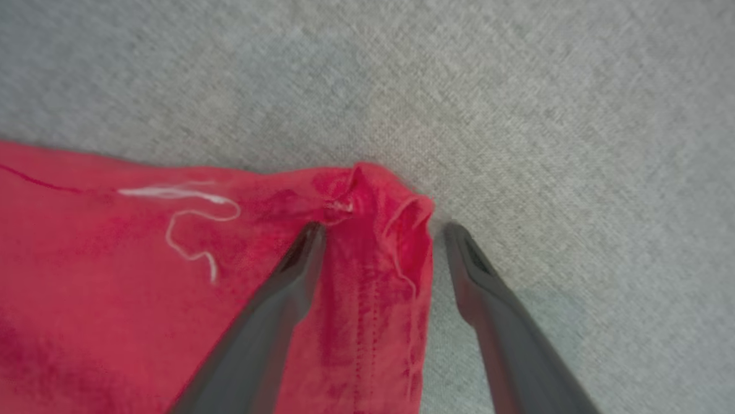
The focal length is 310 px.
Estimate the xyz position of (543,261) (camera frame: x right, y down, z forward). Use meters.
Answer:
(0.059, 0.018, 0.101)

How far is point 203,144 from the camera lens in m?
0.080

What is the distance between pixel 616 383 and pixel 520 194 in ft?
0.316

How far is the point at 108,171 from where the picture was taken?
0.079 metres

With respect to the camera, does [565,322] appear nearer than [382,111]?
No

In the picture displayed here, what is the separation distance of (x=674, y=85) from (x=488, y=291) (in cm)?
9.3

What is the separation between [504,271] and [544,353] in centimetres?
4.0

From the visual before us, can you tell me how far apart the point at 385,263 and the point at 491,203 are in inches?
1.48

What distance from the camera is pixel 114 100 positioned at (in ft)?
0.251

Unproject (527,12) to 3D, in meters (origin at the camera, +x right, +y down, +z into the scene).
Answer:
(0.045, -0.054, 0.082)

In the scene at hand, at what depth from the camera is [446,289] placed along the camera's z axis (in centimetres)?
10.0

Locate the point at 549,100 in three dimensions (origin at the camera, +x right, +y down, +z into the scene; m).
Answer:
(0.054, -0.032, 0.088)

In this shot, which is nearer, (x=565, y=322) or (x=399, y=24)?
(x=399, y=24)

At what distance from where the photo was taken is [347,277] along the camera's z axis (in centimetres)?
9.3

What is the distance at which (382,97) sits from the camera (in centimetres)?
8.2

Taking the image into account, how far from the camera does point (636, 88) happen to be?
0.091 meters

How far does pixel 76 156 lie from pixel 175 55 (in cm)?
3.8

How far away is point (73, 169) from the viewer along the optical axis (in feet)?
0.254

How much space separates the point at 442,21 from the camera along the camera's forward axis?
7.9 cm

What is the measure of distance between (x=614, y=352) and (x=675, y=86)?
0.098 meters
